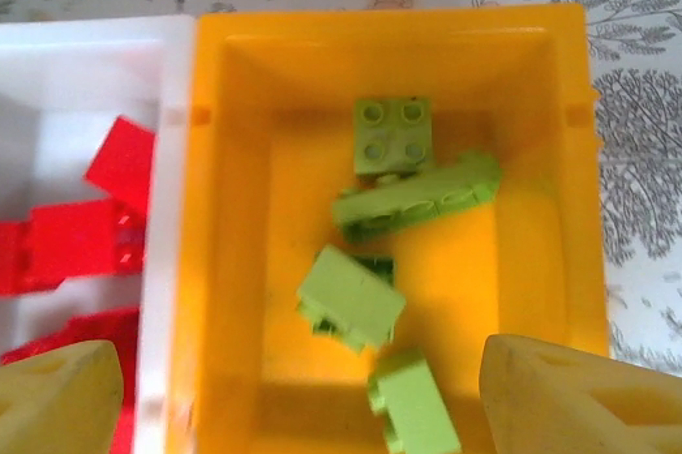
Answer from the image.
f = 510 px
### Sideways distance, fingertips to the orange bin @ (389, 22)? Answer in a sentence.
The side-to-side move that centers the gripper on the orange bin @ (389, 22) is 29 millimetres right.

### Determine the axial distance between the fingertips and the orange bin @ (389, 22). Answer in a sentence.
Only counting the approach direction, the orange bin @ (389, 22) is forward of the fingertip plane by 91 millimetres.

### Homework: in the wrist camera image, how far above or below the gripper axis is the orange bin @ (389, 22)? Answer in a sentence.
Measured in the wrist cam image, the orange bin @ (389, 22)'s vertical distance from the end effector's aim line is 46 millimetres up.

